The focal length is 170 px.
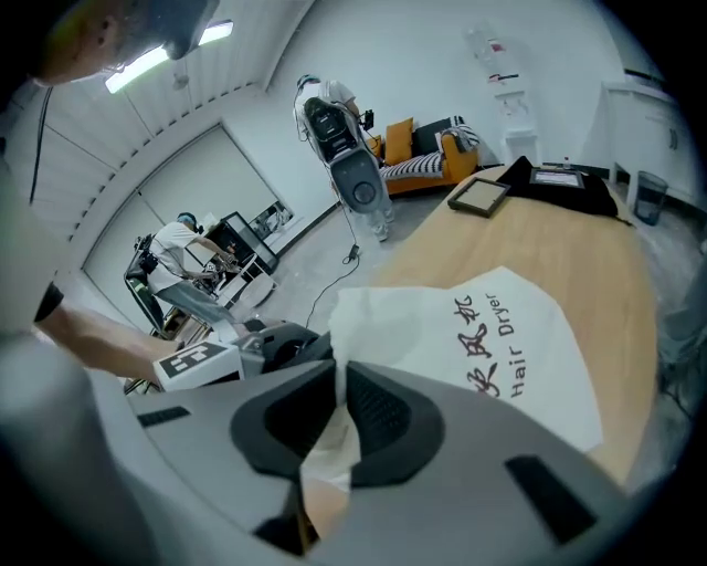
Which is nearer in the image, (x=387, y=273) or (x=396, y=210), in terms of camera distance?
(x=387, y=273)

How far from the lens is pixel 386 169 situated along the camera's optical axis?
1.537 meters

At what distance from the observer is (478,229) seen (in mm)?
275

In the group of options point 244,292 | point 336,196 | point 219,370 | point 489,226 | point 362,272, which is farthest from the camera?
point 336,196

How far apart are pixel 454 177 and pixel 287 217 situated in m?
2.482

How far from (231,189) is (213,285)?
156.3 centimetres

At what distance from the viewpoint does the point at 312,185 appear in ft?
8.888

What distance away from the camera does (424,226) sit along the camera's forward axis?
0.380 metres

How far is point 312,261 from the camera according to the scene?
6.012 ft

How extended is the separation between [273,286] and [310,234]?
1156mm

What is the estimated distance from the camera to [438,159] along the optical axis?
3.376ft

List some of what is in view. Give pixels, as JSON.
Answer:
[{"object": "cup", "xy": [651, 199]}, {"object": "black cloth", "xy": [557, 191]}, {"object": "printed bag", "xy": [486, 343]}]

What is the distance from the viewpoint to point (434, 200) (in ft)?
4.299

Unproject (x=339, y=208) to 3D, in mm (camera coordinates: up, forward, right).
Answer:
(1345, 2888, -108)

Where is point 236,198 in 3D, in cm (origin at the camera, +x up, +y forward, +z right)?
(133.8, 222.6, -172.9)

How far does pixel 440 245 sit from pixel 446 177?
3.928ft

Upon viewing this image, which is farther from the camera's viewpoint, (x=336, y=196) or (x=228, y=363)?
(x=336, y=196)

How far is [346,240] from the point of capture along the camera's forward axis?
68.23 inches
